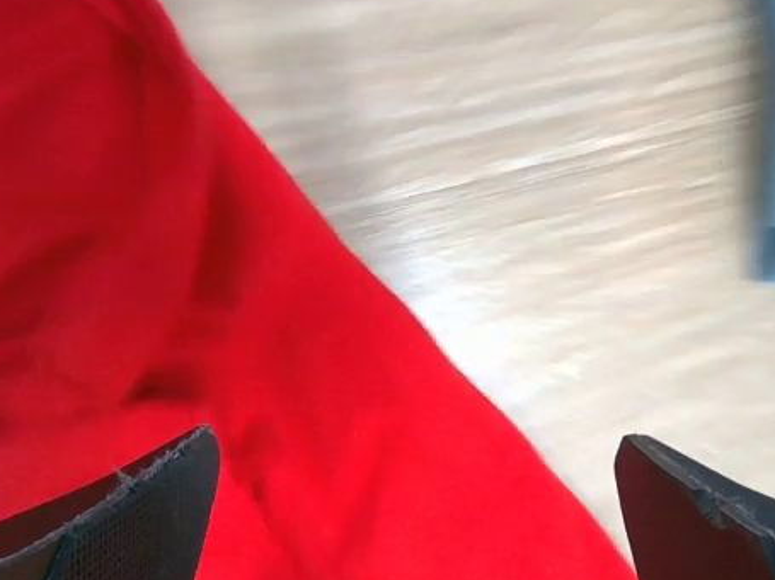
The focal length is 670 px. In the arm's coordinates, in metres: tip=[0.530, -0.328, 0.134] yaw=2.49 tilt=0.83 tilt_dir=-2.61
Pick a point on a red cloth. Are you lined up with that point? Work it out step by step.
Red cloth: pixel (116, 278)
Going straight down, the gripper lands at: (316, 375)
Offset right in the image ~ -0.065 m
Offset up in the image ~ 0.036 m
Image right, in the arm's axes = (cos(yaw), sin(yaw)) = (cos(2.49), sin(2.49)) = (-0.795, 0.606)
Image up, in the arm's axes = (-sin(yaw), cos(yaw)) = (-0.606, -0.795)
Move = offset right * image right + offset up * image up = -0.065 * (-0.795, 0.606) + 0.036 * (-0.606, -0.795) = (0.030, -0.068) m
Target = tip + move = (0.530, -0.328) + (0.030, -0.068) = (0.560, -0.396) m
Distance to move = sqrt(0.030**2 + (-0.068)**2) = 0.074 m
Lined up (within 0.02 m)? 0.074 >= 0.02, so no
